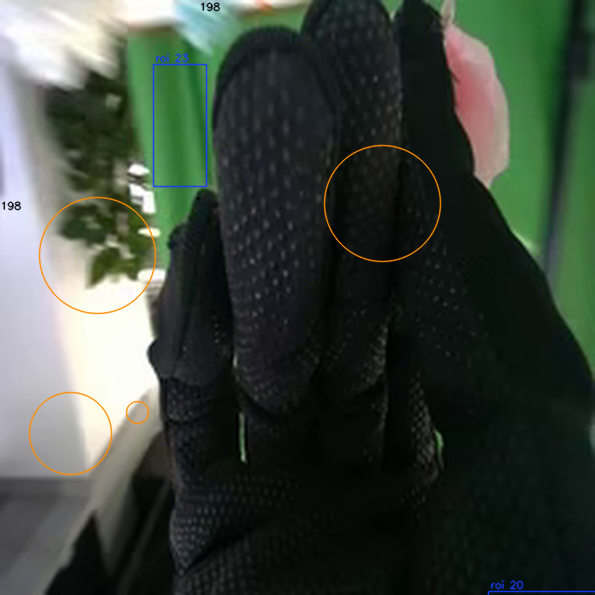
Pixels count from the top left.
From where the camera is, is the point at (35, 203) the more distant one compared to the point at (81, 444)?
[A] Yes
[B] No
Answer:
B
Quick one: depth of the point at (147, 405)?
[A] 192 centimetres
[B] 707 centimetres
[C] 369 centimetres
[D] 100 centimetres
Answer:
C
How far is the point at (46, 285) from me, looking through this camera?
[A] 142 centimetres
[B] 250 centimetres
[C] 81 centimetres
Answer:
B
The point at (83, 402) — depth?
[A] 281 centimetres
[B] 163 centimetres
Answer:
A
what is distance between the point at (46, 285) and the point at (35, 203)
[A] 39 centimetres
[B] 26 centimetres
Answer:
A
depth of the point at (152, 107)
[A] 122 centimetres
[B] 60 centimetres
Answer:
A
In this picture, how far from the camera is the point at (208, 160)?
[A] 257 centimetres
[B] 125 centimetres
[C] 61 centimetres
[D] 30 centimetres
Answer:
B
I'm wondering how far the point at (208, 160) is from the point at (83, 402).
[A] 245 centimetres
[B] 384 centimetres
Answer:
A
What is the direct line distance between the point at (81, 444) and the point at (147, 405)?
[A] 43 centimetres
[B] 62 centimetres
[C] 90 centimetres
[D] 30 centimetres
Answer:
C
